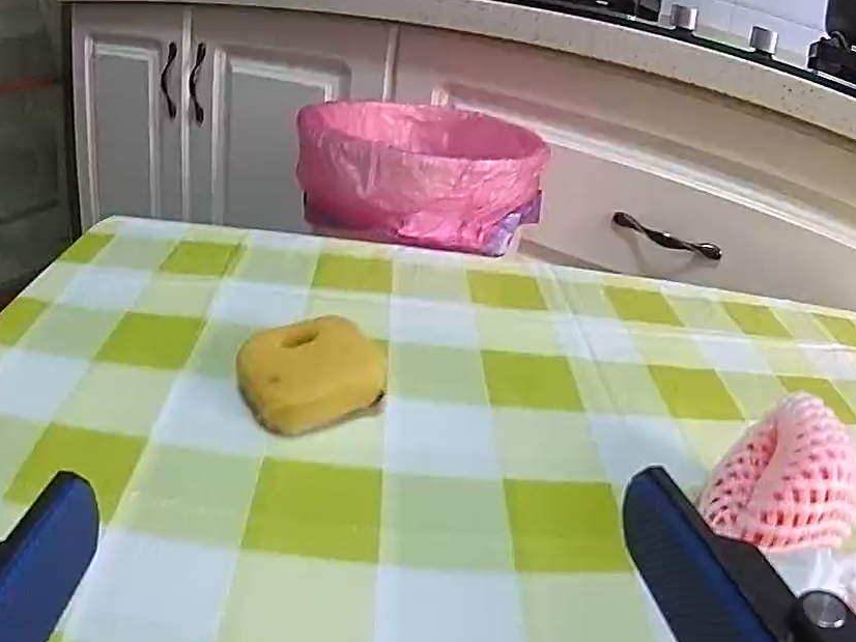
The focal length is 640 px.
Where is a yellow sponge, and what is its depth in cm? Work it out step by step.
Position in the image: (308, 374)
Edges: (239, 391), (387, 359)
Size in the image = sqrt((387 - 239)^2 + (391 - 359)^2) = 151 px
True size ≈ 7.5 cm
Depth = focal length * true size / size in the image = 640 * 7.5 / 151 = 31.8 cm
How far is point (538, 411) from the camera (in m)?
0.34
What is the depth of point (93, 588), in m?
0.21
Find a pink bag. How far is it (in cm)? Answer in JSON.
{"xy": [422, 172], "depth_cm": 51.2}
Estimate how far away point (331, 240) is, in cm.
51.6
